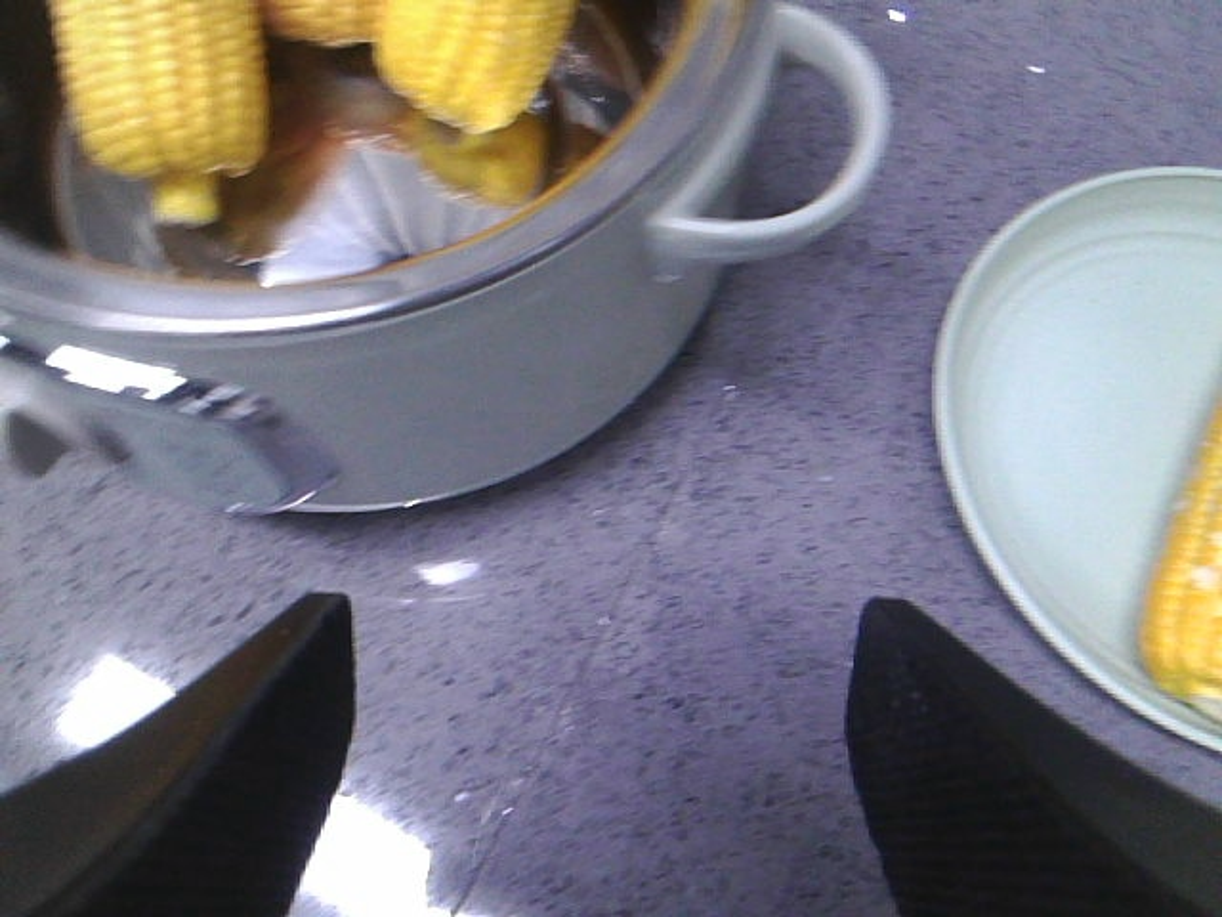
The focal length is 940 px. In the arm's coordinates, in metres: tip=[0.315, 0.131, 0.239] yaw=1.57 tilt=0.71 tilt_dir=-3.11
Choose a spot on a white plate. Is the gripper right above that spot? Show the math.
White plate: at (1079, 344)
Where the gripper would land: (615, 723)
Gap right in the picture ≈ 0.162 m
Gap up in the picture ≈ 0.131 m
Picture right, in the arm's axes = (cos(yaw), sin(yaw)) = (cos(1.57), sin(1.57)) = (0.001, 1.000)
Picture up, in the arm's axes = (-sin(yaw), cos(yaw)) = (-1.000, 0.001)
Move = gap right × picture right + gap up × picture up = 0.162 × (0.001, 1.000) + 0.131 × (-1.000, 0.001) = (-0.131, 0.162) m
Target = tip + move = (0.315, 0.131) + (-0.131, 0.162) = (0.184, 0.293) m
Distance to move = √((-0.131)² + 0.162²) = 0.208 m
Lined up (within 0.02 m)? 0.208 ≥ 0.02, so no
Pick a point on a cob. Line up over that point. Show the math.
Cob: at (163, 77)
Where the gripper would land: (615, 723)
Gap right in the picture ≈ -0.125 m
Gap up in the picture ≈ 0.162 m
Picture right, in the arm's axes = (cos(yaw), sin(yaw)) = (cos(1.57), sin(1.57)) = (0.001, 1.000)
Picture up, in the arm's axes = (-sin(yaw), cos(yaw)) = (-1.000, 0.001)
Move = gap right × picture right + gap up × picture up = -0.125 × (0.001, 1.000) + 0.162 × (-1.000, 0.001) = (-0.162, -0.125) m
Target = tip + move = (0.315, 0.131) + (-0.162, -0.125) = (0.153, 0.006) m
Distance to move = √((-0.162)² + (-0.125)²) = 0.205 m
Already lined up (within 0.02 m)? 0.205 ≥ 0.02, so no
